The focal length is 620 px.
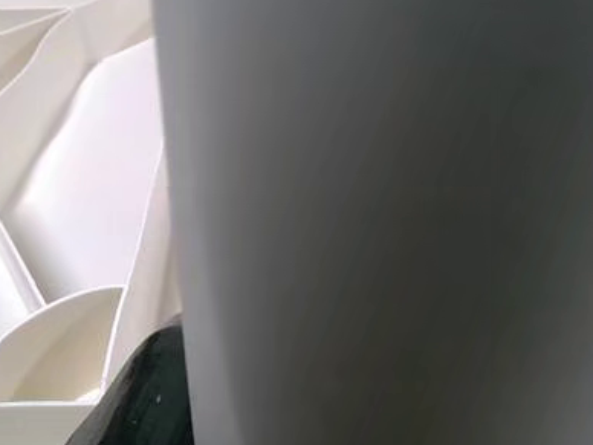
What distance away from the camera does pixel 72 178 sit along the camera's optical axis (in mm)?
236

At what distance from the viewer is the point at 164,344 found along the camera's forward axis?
0.069 m

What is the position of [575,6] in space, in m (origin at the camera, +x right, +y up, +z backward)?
(0.018, 0.014, -0.040)

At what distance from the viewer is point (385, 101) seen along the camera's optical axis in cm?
4.3

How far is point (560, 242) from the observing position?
0.046m

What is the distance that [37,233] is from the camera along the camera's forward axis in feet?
0.667

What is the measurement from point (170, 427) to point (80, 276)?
13.1cm

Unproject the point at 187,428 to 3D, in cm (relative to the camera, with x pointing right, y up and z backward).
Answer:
(-1.1, -2.1, -6.1)

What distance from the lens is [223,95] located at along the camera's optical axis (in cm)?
4.8

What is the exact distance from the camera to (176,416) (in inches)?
2.45

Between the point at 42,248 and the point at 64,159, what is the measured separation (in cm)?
6.5

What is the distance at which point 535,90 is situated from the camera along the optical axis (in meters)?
0.042

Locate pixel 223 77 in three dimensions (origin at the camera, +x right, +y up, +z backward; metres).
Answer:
(-0.005, 0.011, -0.047)

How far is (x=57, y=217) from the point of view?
0.695 feet

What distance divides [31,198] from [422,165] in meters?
0.207
